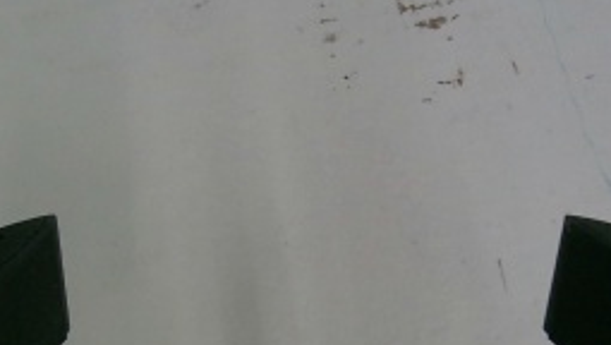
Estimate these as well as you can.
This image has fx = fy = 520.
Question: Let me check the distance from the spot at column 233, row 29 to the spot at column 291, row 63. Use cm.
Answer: 3.4cm

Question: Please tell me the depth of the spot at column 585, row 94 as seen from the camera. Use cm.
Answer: 28.1cm

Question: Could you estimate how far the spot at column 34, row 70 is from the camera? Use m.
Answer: 0.244m

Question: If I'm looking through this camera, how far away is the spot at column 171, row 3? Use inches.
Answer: 10.4in

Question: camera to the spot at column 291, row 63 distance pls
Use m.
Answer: 0.264m

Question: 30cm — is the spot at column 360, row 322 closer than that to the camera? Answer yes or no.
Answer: yes

